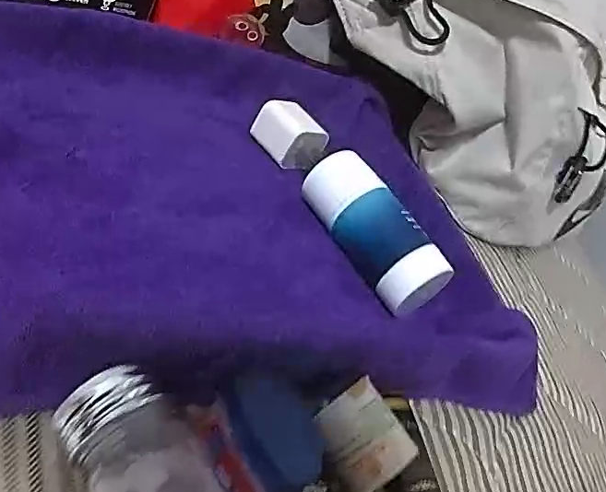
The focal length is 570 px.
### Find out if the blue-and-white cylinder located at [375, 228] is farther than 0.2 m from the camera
Yep

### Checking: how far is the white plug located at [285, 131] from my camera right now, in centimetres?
29.5

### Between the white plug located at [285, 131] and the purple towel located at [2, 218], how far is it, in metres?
0.155

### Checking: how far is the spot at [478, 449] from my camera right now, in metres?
0.243

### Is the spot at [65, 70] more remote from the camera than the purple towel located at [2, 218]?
Yep

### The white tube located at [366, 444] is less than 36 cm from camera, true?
Yep

